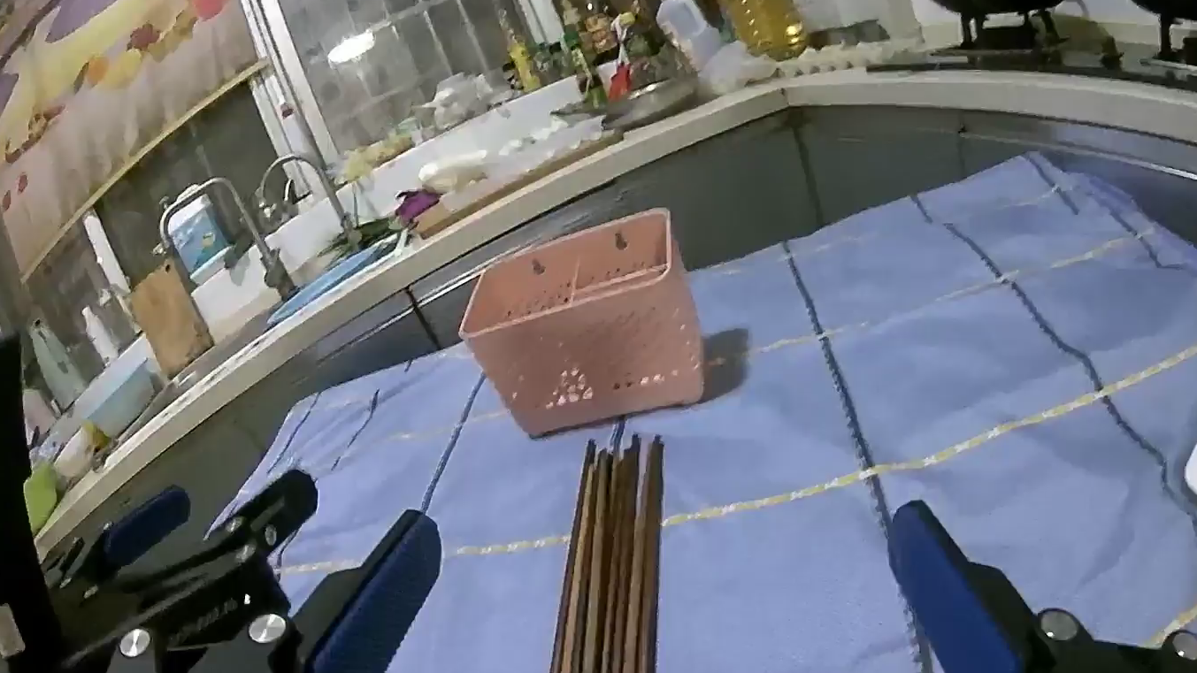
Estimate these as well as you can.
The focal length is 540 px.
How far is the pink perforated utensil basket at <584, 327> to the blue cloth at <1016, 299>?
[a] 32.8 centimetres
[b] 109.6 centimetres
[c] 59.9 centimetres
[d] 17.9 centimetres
a
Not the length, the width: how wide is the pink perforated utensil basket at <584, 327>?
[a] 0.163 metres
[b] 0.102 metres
a
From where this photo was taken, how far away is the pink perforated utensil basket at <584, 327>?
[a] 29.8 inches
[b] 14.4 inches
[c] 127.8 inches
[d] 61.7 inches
b
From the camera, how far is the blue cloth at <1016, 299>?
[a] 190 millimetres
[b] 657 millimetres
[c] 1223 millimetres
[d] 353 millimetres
d
